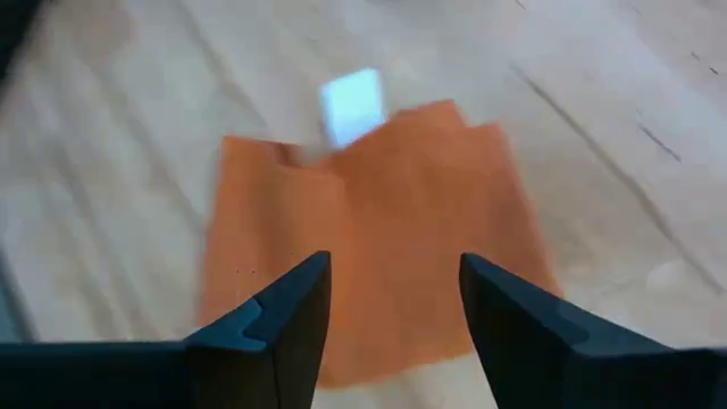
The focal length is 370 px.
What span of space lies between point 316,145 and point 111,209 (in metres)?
0.21

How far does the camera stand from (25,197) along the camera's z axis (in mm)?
376

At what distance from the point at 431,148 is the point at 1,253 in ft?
1.60

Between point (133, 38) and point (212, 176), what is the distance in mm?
143

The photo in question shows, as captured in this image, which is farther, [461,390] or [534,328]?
[461,390]

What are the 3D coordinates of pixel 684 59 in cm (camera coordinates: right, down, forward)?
(13.4, -6.1, 15.2)

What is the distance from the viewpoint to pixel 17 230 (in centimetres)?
38.5

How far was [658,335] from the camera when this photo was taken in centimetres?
16.0

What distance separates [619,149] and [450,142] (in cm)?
7.5

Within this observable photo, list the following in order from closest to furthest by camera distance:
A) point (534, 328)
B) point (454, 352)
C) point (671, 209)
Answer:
point (534, 328), point (671, 209), point (454, 352)

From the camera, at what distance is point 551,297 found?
7.6 centimetres

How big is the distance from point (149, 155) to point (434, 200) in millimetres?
234

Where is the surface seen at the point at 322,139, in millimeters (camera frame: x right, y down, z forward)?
(-25, -41, 225)

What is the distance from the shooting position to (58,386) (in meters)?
0.04

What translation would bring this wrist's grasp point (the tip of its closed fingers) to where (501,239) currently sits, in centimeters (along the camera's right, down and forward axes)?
(5.8, -0.2, 7.2)

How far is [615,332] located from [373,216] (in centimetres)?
15.0

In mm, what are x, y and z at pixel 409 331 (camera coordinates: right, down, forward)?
(25, 67, 199)

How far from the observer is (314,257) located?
0.10 metres

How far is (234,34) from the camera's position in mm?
251

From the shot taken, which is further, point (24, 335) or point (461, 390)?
point (24, 335)

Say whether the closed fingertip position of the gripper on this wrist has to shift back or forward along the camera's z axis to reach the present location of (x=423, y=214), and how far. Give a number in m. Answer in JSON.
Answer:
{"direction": "forward", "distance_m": 0.086}

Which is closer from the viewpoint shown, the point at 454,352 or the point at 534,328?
the point at 534,328

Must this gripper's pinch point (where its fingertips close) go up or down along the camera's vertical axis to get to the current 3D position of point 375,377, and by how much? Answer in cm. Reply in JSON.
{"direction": "down", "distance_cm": 8.0}

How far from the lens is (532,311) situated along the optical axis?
7.0 cm

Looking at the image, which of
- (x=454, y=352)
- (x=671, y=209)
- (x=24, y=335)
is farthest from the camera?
(x=24, y=335)

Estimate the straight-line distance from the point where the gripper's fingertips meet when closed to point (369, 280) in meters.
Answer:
0.10

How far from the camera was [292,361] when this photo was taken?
6.6cm
